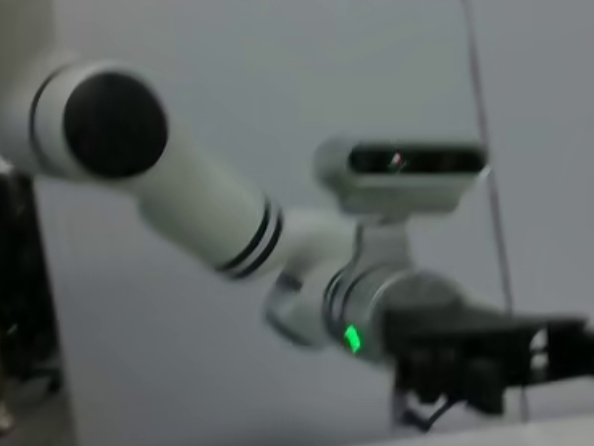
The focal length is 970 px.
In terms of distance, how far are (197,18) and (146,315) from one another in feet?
0.847

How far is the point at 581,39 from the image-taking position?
2.613 ft

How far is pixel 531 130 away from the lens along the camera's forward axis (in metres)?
0.809

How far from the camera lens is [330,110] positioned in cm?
81.7

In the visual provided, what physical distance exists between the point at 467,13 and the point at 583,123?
13.4 centimetres

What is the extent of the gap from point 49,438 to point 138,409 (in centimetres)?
208.2

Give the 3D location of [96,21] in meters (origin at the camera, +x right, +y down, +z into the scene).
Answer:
(-0.169, -0.170, 0.831)

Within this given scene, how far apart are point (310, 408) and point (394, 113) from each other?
0.871 ft

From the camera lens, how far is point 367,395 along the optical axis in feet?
2.807

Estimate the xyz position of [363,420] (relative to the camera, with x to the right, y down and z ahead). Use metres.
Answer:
(0.059, 0.171, 0.859)

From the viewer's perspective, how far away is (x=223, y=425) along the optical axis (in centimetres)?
86.8

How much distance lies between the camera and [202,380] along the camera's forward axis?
863 millimetres

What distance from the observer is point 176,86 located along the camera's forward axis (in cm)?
82.7

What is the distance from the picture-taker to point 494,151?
81.4 centimetres

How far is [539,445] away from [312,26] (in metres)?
0.387

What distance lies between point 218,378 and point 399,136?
26.2cm

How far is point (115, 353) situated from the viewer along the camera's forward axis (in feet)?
2.840

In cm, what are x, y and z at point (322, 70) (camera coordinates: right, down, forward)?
(2.1, -12.8, 81.3)
